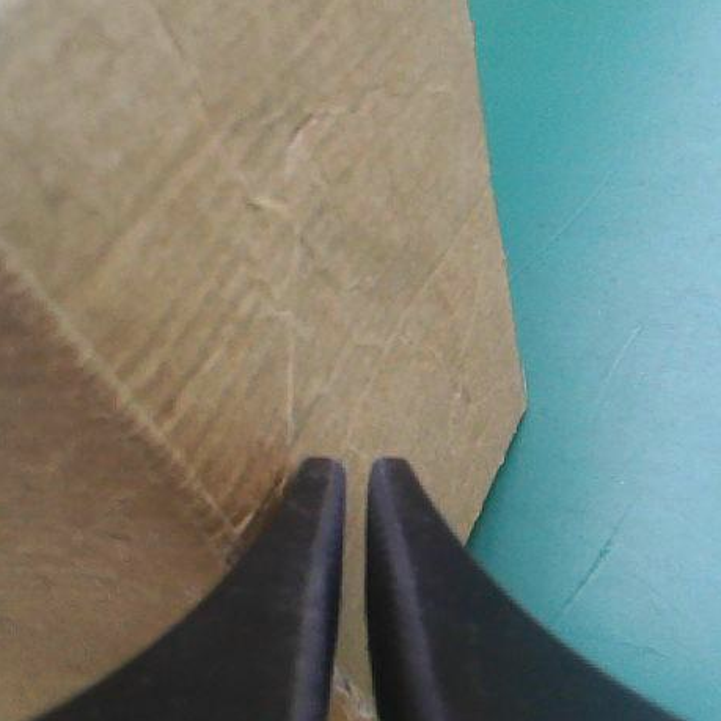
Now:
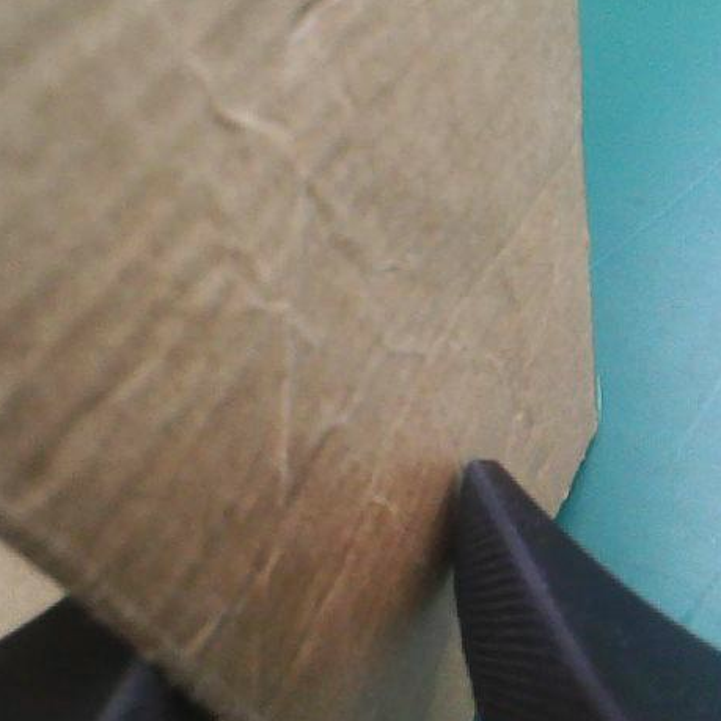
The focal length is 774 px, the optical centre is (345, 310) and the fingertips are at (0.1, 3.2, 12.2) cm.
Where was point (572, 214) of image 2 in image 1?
[489, 240]
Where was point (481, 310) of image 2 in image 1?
[422, 314]
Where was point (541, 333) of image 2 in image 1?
[471, 331]
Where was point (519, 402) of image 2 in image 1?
[457, 384]
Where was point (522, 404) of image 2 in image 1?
[459, 385]
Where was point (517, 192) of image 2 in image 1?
[444, 228]
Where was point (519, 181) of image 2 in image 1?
[444, 220]
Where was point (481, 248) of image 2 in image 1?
[418, 270]
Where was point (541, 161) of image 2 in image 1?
[460, 204]
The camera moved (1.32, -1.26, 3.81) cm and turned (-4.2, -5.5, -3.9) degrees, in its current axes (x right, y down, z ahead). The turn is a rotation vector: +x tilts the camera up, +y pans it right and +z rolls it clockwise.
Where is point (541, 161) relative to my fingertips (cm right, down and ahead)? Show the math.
Match in image 1: (460, 204)
Lens distortion: small
With the camera's turn undone = (460, 204) rotated by (4.2, 5.5, 3.9) degrees = (548, 154)
Parallax in x = 548 − 541 = 7 px, too small to triangulate
Depth by eye ≈ 12.3 cm
Right of the camera = (x − centre x) × depth ÷ focal length = (541 − 345) × 12.3 ÷ 774 = 3.1 cm
Down from the camera = (y − centre y) × depth ÷ focal length = (161 − 310) × 12.3 ÷ 774 = -2.4 cm
From the fingertips = (right, down, depth) − fingertips = (3.1, -2.4, 12.3) − (0.1, 3.2, 12.2) = (3.0, -5.6, 0.1) cm
If I closed now, would that point be between the fingertips? no
